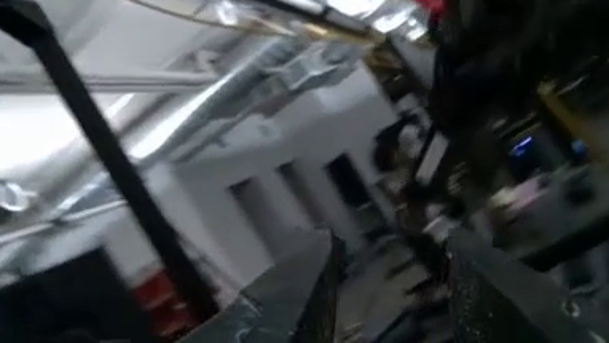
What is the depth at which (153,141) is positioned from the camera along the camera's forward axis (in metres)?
5.511

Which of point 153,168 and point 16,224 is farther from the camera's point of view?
point 153,168

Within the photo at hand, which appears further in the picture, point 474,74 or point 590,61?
point 474,74

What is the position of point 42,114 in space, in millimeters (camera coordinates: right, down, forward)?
(-2032, -450, 4168)

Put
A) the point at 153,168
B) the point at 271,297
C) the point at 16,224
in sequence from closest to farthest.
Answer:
the point at 271,297, the point at 16,224, the point at 153,168

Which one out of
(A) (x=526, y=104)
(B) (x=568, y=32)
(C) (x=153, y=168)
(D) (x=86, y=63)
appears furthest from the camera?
(C) (x=153, y=168)

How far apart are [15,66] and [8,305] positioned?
57.86 inches

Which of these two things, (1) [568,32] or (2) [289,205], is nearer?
(1) [568,32]

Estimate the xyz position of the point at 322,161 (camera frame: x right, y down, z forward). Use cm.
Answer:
(22.1, -11.2, 597.1)

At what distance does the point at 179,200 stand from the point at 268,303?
5.965 m

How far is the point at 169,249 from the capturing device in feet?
2.732

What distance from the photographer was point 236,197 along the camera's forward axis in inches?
235.59

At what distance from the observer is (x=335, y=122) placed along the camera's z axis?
5979mm

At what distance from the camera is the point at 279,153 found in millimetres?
5999

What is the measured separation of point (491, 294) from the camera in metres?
0.083

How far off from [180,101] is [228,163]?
92.9 cm

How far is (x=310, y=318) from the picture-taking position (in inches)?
2.99

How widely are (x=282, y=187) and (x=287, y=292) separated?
5.916 m

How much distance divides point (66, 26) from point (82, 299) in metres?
1.696

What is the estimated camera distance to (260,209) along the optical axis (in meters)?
5.984

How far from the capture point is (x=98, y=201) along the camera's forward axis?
5.209m

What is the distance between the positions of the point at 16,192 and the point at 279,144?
2.627 meters

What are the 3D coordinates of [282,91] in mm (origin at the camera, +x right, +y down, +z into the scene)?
(-238, -926, 6033)
